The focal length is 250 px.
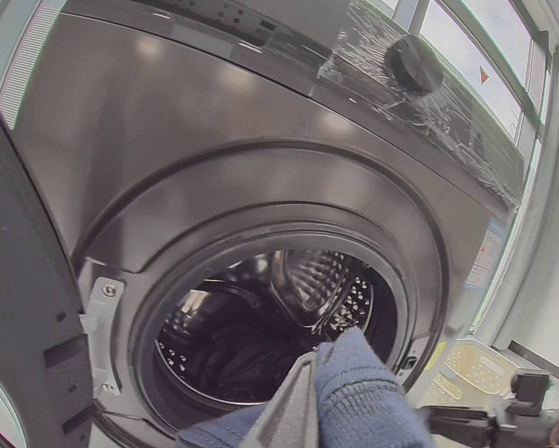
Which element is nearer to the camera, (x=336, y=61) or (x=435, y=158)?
(x=336, y=61)

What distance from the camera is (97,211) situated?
0.545 feet

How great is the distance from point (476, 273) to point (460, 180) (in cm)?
15.8

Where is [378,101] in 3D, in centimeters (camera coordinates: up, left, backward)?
(10.4, -8.1, -18.6)

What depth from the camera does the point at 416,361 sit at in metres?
0.308

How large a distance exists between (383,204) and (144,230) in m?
0.208

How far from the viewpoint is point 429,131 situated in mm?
205

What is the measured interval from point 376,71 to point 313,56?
0.185ft

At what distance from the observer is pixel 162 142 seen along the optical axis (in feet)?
0.542

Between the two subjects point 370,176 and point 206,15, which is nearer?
point 206,15

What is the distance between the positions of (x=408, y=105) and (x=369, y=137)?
5.0 cm

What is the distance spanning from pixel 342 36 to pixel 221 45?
0.093 meters

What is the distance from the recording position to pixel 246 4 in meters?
0.142

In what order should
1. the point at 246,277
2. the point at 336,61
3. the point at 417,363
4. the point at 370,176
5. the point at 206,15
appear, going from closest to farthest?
1. the point at 206,15
2. the point at 336,61
3. the point at 370,176
4. the point at 417,363
5. the point at 246,277

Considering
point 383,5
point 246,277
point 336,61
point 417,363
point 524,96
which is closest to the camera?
point 336,61

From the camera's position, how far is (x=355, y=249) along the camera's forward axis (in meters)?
0.224

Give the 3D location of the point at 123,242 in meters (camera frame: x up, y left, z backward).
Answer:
(-0.014, 0.119, -0.179)

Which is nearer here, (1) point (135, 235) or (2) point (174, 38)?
(2) point (174, 38)

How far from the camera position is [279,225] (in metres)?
0.203

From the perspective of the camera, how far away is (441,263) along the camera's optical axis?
0.875 ft

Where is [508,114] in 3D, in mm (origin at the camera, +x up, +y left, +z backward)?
(825, -1649, -1278)

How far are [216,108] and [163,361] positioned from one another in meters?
0.290

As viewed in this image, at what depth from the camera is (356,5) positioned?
16.7 cm
